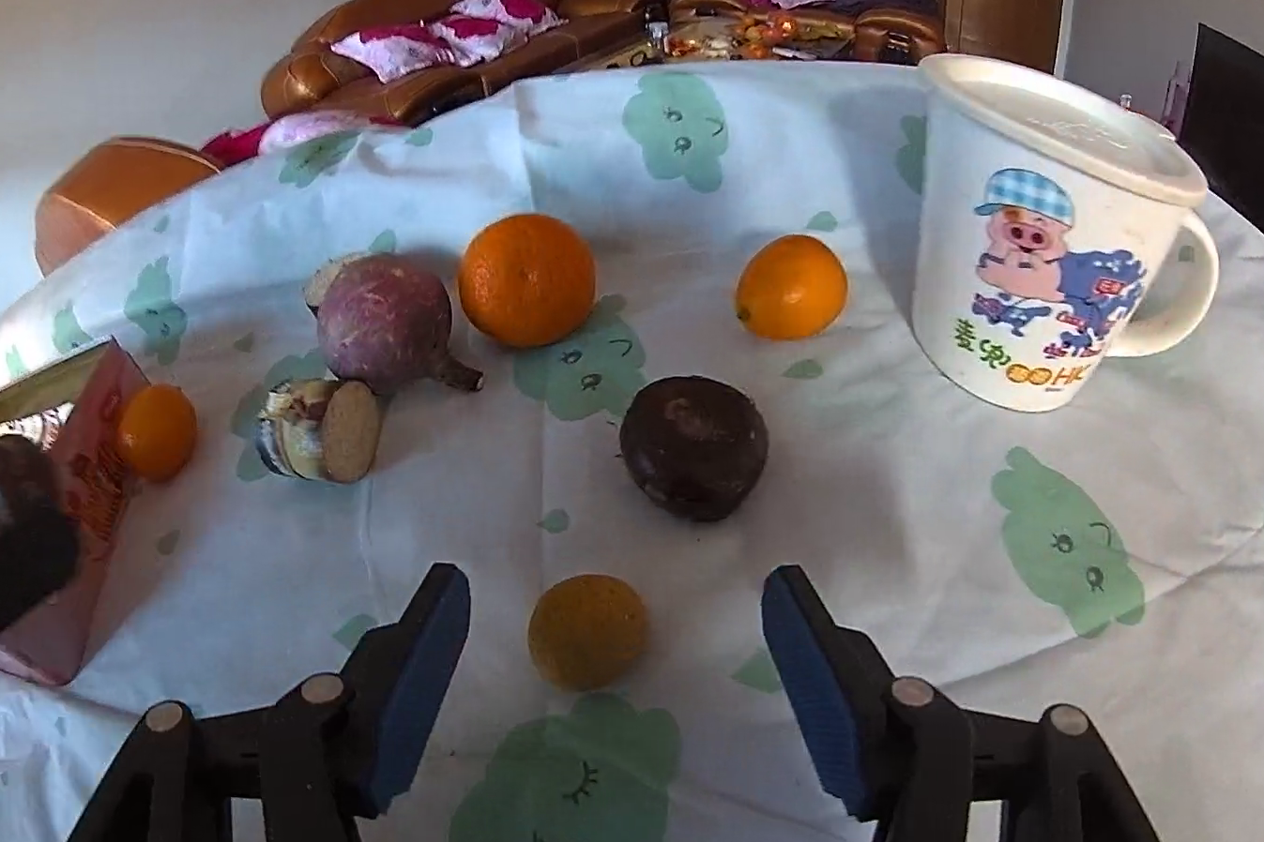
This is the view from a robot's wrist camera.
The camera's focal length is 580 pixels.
### In three-dimensional space, how far apart are the yellow-brown round fruit seen at 587,629 and the mug seen at 1057,197? Round it. Spell it out.
six inches

### To pick up the orange seen at 525,278, how wide is it across? Round it. Spell it out.
two inches

